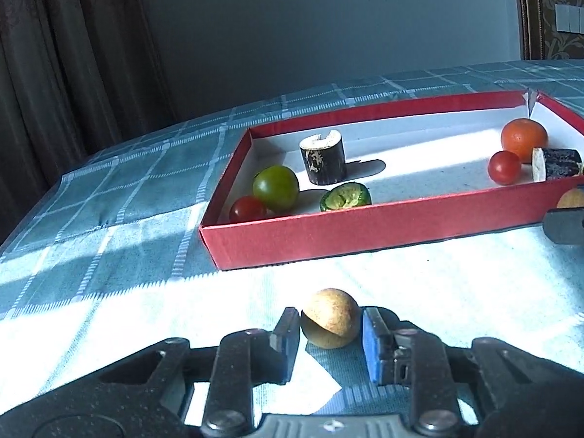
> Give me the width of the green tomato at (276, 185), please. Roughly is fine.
around 34 mm
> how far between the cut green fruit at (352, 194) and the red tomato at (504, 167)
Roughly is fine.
around 122 mm
